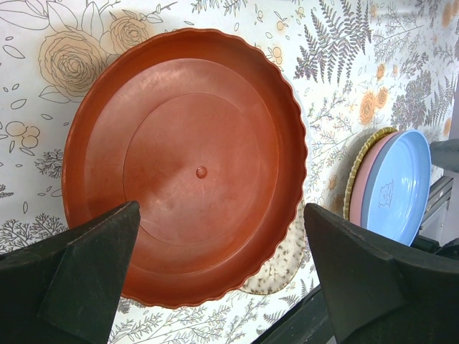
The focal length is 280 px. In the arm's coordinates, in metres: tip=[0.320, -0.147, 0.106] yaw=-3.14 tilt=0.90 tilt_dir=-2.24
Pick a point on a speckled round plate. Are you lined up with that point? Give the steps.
Speckled round plate: at (384, 132)
Where the gripper would land, going straight down: (177, 189)
Error right in the image ≈ 0.324 m
Error up in the image ≈ 0.025 m
Image right, in the arm's axes = (cos(yaw), sin(yaw)) = (cos(-3.14), sin(-3.14)) = (-1.000, -0.002)
Image up, in the arm's axes = (-sin(yaw), cos(yaw)) = (0.002, -1.000)
Move = error right · image right + error up · image up = 0.324 · (-1.000, -0.002) + 0.025 · (0.002, -1.000) = (-0.324, -0.026) m
Goal = tip + move = (0.320, -0.147) + (-0.324, -0.026) = (-0.004, -0.173) m
Length of the move = √((-0.324)² + (-0.026)²) = 0.325 m
Lined up (within 0.02 m)? 0.325 ≥ 0.02, so no
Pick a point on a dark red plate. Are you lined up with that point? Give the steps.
Dark red plate: at (188, 129)
Where the gripper would land, going straight down: (177, 189)
Error right in the image ≈ 0.009 m
Error up in the image ≈ 0.039 m
Image right, in the arm's axes = (cos(yaw), sin(yaw)) = (cos(-3.14), sin(-3.14)) = (-1.000, -0.002)
Image up, in the arm's axes = (-sin(yaw), cos(yaw)) = (0.002, -1.000)
Move = error right · image right + error up · image up = 0.009 · (-1.000, -0.002) + 0.039 · (0.002, -1.000) = (-0.009, -0.039) m
Goal = tip + move = (0.320, -0.147) + (-0.009, -0.039) = (0.311, -0.186) m
Length of the move = √((-0.009)² + (-0.039)²) = 0.040 m
Lined up (within 0.02 m)? 0.040 ≥ 0.02, so no
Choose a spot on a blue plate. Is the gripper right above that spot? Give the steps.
Blue plate: at (396, 195)
Where the gripper would land, going straight down: (177, 189)
Error right in the image ≈ 0.380 m
Error up in the image ≈ -0.073 m
Image right, in the arm's axes = (cos(yaw), sin(yaw)) = (cos(-3.14), sin(-3.14)) = (-1.000, -0.002)
Image up, in the arm's axes = (-sin(yaw), cos(yaw)) = (0.002, -1.000)
Move = error right · image right + error up · image up = 0.380 · (-1.000, -0.002) + (-0.073) · (0.002, -1.000) = (-0.380, 0.072) m
Goal = tip + move = (0.320, -0.147) + (-0.380, 0.072) = (-0.060, -0.075) m
Length of the move = √((-0.380)² + 0.072²) = 0.387 m
Lined up (within 0.02 m)? 0.387 ≥ 0.02, so no
